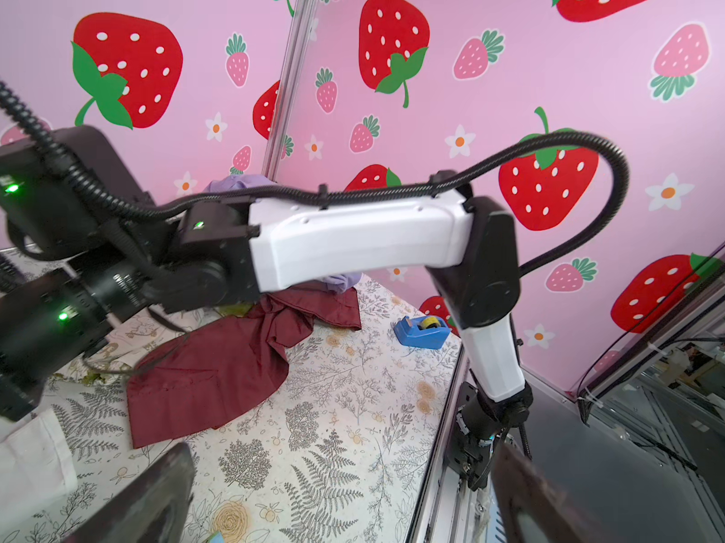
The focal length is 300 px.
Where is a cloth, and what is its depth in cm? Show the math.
Pixel: (222, 372)
Endpoints: (129, 415), (358, 304)
Apparent size = sqrt((358 - 129)^2 + (415 - 304)^2) = 254 px
Real size ≈ 41.3 cm
Distance from the camera = focal length * real size / apparent size = 300 * 41.3 / 254 = 48.8 cm
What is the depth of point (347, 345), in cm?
58.9
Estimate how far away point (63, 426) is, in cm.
33.6
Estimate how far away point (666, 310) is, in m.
0.583
